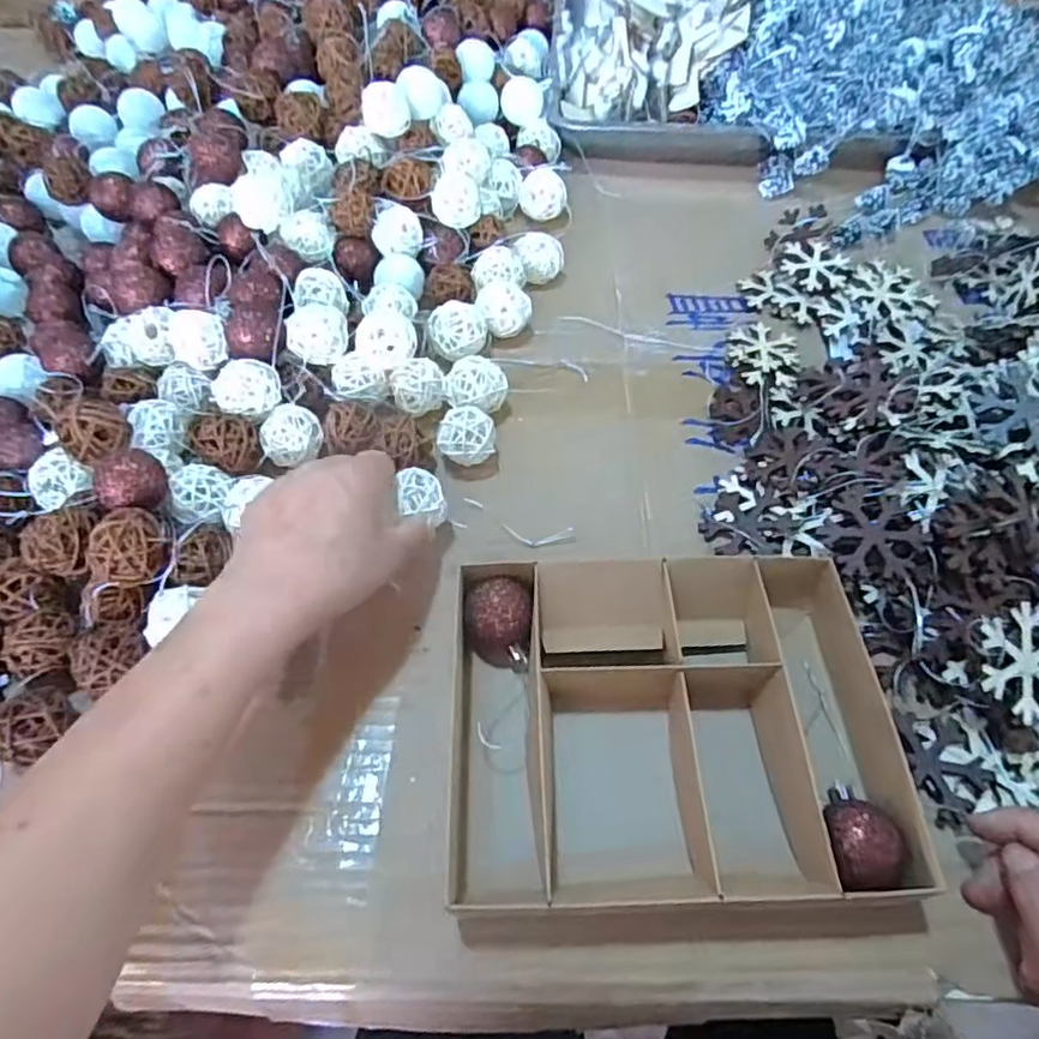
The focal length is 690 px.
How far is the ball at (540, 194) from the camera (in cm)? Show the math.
Endpoints: (542, 164), (542, 223)
Physical size ≈ 5.2 cm
Size in the image = 223 - 164 = 59 px
Distance from the camera = focal length · physical size / size in the image = 690 · 5.2 / 59 = 60.8 cm
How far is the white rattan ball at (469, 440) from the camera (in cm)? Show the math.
Endpoints: (466, 405), (466, 467)
Physical size ≈ 4.1 cm
Size in the image = 467 - 405 = 62 px
Distance from the camera = focal length · physical size / size in the image = 690 · 4.1 / 62 = 45.6 cm
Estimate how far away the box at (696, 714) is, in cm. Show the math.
Endpoints: (450, 739), (900, 742)
Physical size ≈ 22.4 cm
Size in the image = √((900 - 450)² + (742 - 739)²) = 450 px
Distance from the camera = focal length · physical size / size in the image = 690 · 22.4 / 450 = 34.3 cm
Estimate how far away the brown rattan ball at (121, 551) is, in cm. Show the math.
Endpoints: (87, 546), (167, 547)
Physical size ≈ 4.3 cm
Size in the image = √((167 - 87)² + (547 - 546)²) = 80 px
Distance from the camera = focal length · physical size / size in the image = 690 · 4.3 / 80 = 37.1 cm
